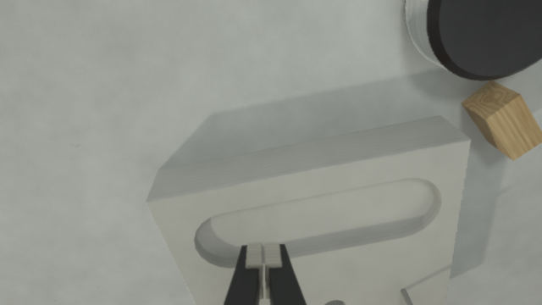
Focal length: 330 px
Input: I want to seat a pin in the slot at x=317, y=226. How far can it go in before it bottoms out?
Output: about 0.01 m
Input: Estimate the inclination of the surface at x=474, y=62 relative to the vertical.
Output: about 90 degrees
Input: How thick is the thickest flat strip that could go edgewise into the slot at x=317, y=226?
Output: about 0.05 m
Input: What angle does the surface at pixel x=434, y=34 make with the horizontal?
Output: about 45 degrees
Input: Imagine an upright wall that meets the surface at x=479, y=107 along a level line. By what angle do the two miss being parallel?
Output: about 0 degrees
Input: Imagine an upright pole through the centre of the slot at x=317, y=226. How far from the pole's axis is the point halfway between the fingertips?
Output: about 0.05 m
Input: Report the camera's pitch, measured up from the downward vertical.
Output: about 31 degrees
